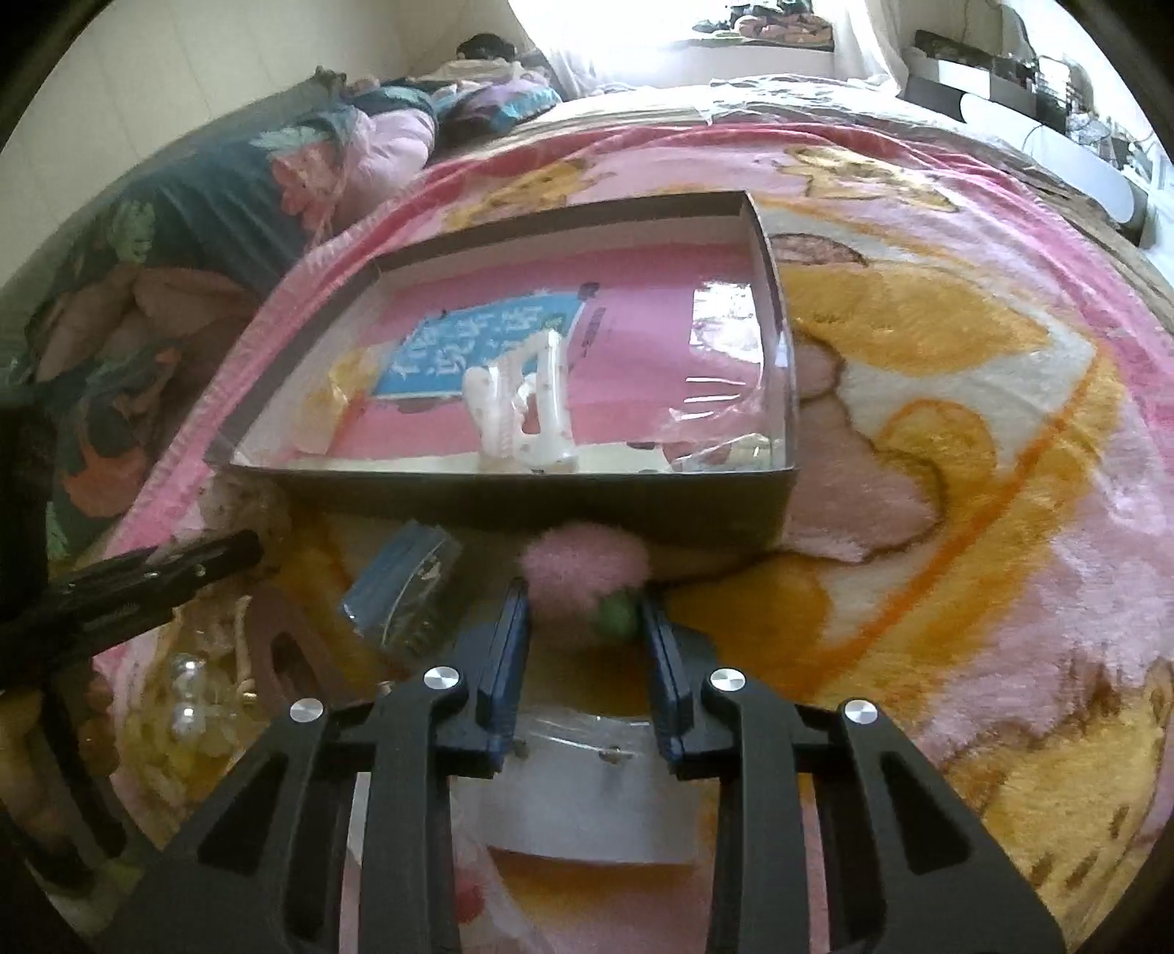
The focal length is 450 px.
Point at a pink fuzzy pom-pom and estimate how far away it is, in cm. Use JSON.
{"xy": [577, 564], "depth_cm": 11.9}
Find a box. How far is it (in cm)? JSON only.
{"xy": [654, 299], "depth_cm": 22.8}
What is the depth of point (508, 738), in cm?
7.4
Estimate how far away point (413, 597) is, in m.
0.126
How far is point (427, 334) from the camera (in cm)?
26.8
